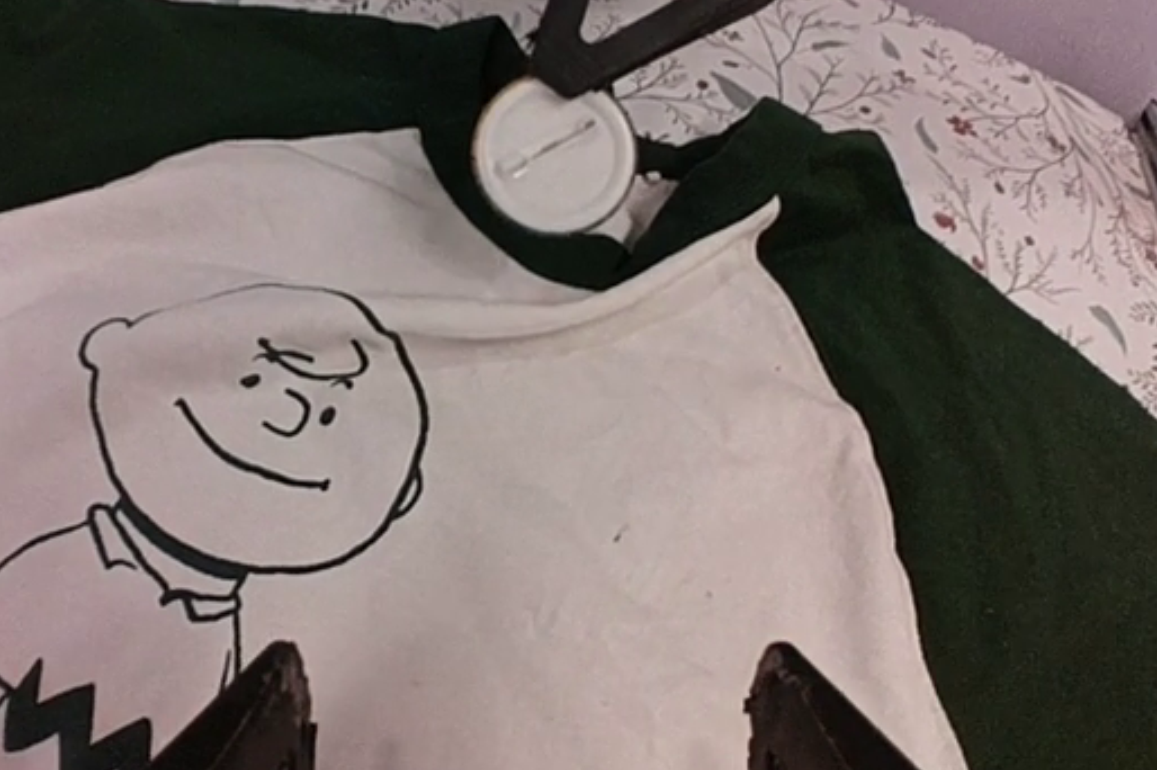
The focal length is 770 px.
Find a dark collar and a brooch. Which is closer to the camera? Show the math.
Dark collar: pixel (716, 178), depth: about 24.4 cm
Brooch: pixel (554, 151), depth: about 19.6 cm
Depths: 19.6 < 24.4
Closer: brooch
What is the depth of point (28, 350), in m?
0.19
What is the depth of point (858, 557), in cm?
18.3
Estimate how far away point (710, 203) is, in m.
0.24
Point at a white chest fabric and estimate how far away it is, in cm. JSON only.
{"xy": [581, 485], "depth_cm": 19.1}
